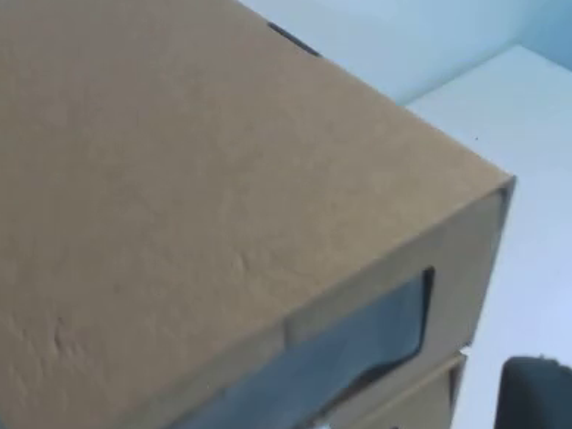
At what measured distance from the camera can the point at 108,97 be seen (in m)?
0.530

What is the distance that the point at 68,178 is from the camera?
47.5 centimetres

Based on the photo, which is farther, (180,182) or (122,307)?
(180,182)

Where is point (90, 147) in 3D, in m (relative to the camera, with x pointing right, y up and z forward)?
(-0.110, 0.038, 0.494)

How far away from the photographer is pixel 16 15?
0.596 metres

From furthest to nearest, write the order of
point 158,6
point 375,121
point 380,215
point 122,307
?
point 158,6, point 375,121, point 380,215, point 122,307

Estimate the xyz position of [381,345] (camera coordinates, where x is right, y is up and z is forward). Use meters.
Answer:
(0.051, -0.071, 0.482)

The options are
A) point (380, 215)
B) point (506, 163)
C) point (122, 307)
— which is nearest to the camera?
point (122, 307)

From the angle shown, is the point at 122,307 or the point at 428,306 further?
the point at 428,306

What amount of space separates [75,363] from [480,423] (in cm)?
40.0

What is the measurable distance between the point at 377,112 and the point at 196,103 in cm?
10.6

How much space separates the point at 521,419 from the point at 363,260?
32.5cm

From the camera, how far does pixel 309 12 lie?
0.818 meters

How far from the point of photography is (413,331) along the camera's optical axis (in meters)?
0.496

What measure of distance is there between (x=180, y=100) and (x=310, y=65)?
0.286 ft

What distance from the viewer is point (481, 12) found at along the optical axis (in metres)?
0.988

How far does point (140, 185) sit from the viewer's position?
472mm

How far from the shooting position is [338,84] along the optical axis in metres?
0.544

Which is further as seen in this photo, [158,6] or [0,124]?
[158,6]

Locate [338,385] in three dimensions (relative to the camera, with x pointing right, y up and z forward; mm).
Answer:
(28, -91, 476)

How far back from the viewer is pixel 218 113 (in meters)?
0.519

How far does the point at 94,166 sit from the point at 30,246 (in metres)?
0.067

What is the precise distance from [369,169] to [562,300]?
365 millimetres
